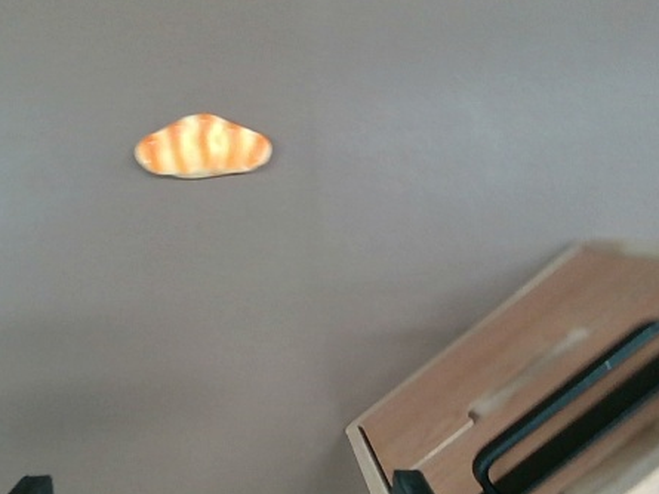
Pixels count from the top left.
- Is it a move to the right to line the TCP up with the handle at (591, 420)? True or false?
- True.
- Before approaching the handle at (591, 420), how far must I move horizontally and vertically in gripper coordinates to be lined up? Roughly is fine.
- Right: 23 cm and down: 8 cm.
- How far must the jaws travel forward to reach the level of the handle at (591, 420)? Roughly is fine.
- Approx. 20 cm.
